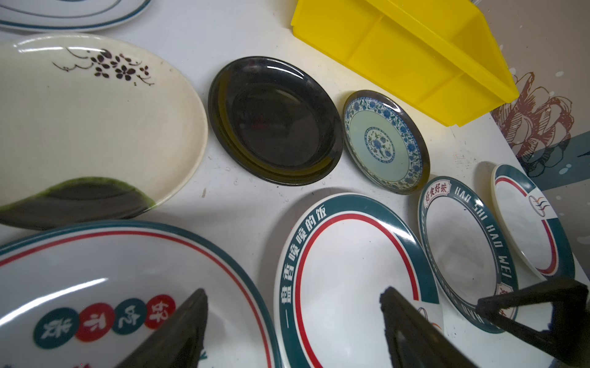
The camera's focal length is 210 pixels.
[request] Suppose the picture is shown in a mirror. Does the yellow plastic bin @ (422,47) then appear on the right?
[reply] No
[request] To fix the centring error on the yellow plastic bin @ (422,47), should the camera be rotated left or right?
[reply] Right
